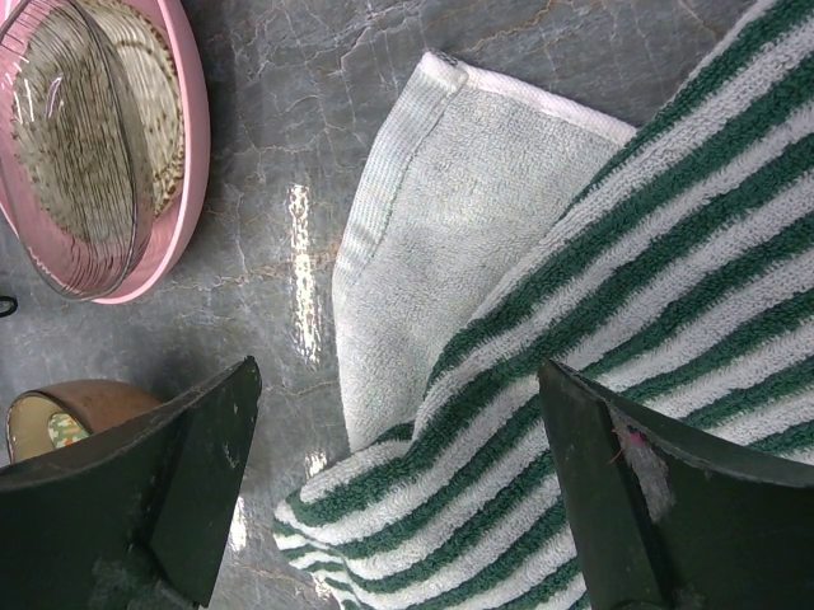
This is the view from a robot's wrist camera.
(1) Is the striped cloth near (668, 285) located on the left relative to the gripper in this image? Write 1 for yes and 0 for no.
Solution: 0
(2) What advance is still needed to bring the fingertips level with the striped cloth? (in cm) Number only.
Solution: 1.4
